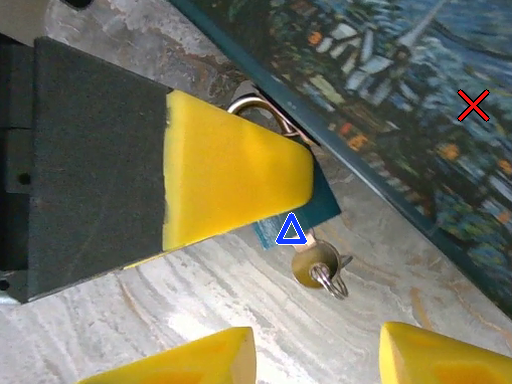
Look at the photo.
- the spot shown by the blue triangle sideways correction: left by 0.7 centimeters
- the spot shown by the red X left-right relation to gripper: right
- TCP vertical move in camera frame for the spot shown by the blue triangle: up
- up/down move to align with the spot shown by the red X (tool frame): up by 5.6 centimeters
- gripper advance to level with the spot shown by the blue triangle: 2.3 centimeters
